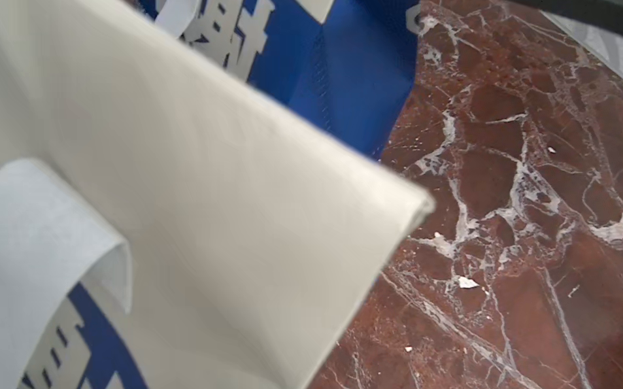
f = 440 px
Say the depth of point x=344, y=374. The range from the camera to point x=344, y=374 is 30.3 centimeters.
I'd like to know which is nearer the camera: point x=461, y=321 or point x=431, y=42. Of point x=461, y=321 and point x=431, y=42, the shallower in depth is point x=461, y=321.
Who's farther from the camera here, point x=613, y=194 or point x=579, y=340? Between point x=613, y=194 and point x=579, y=340, the greater distance from the camera belongs to point x=613, y=194.
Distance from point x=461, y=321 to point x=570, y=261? Point x=570, y=261 and point x=461, y=321 are 13.5 centimeters apart.
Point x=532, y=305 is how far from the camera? Looking through the camera, point x=532, y=305 is about 37.0 centimeters away.
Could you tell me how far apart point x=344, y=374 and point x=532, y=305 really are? The 3D distance between point x=344, y=374 and point x=532, y=305 comes to 17.6 centimeters.
